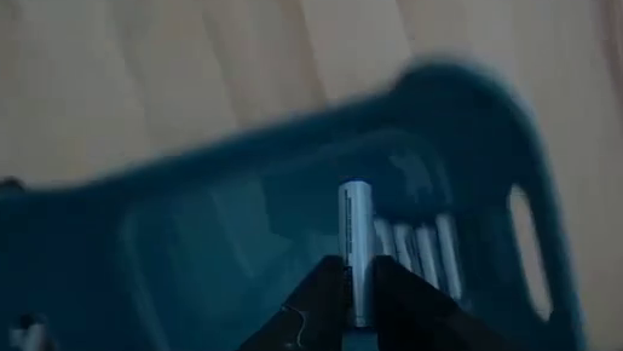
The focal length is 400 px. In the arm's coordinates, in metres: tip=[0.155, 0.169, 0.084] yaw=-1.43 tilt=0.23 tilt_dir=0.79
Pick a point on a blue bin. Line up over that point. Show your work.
Blue bin: pixel (232, 224)
Where the gripper would land: (358, 269)
Error right in the image ≈ -0.067 m
Error up in the image ≈ -0.010 m (measured in the arm's xy plane; from this camera angle, the point appears above the landing spot)
Image right, in the arm's axes = (cos(yaw), sin(yaw)) = (cos(-1.43), sin(-1.43)) = (0.140, -0.990)
Image up, in the arm's axes = (-sin(yaw), cos(yaw)) = (0.990, 0.140)
Move = error right × image right + error up × image up = -0.067 × (0.140, -0.990) + (-0.010) × (0.990, 0.140) = (-0.019, 0.065) m
Target = tip + move = (0.155, 0.169) + (-0.019, 0.065) = (0.136, 0.234) m
Length of the move = √((-0.019)² + 0.065²) = 0.068 m
Already lined up (within 0.02 m)? 0.068 ≥ 0.02, so no
